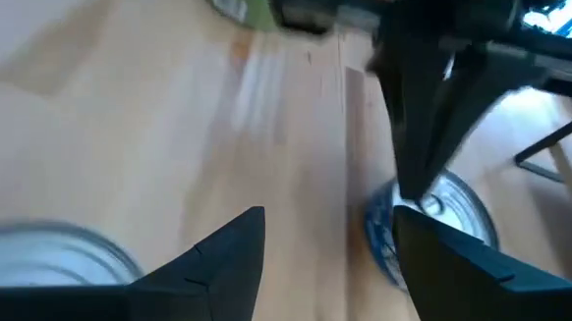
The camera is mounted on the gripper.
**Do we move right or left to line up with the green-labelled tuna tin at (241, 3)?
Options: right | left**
left

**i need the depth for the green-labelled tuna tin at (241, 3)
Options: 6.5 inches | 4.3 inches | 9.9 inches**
9.9 inches

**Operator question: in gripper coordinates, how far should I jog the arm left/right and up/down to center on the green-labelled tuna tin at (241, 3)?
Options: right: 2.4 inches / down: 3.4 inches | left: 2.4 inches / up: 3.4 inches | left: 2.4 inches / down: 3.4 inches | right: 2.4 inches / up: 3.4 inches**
left: 2.4 inches / up: 3.4 inches

